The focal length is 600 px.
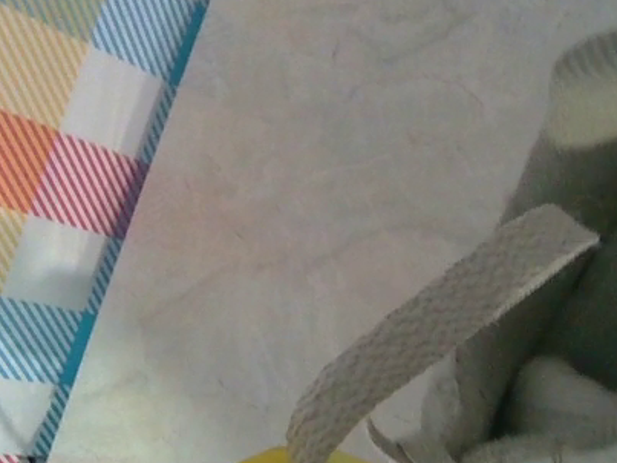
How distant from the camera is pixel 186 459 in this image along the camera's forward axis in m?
0.404

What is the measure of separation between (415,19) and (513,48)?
0.250ft

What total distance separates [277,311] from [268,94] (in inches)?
6.67

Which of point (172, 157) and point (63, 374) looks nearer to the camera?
point (172, 157)

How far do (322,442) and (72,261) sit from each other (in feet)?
1.984

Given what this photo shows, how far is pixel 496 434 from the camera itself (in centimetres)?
17.0

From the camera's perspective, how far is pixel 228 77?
0.502m

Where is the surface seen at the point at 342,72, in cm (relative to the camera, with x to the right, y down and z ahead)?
(2.1, -10.1, 38.9)

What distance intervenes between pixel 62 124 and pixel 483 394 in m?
0.536

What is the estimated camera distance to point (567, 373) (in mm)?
160

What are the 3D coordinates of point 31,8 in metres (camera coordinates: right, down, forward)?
(-0.251, -0.201, 0.543)

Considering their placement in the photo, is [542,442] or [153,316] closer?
[542,442]

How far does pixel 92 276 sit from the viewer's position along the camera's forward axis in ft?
2.095

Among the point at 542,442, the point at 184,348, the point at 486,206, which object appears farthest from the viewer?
the point at 184,348

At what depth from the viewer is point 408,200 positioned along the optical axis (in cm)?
31.7

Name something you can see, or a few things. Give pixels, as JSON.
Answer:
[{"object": "flat white lace", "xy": [426, 330]}]

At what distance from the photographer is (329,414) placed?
0.230ft

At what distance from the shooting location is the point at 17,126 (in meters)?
0.559
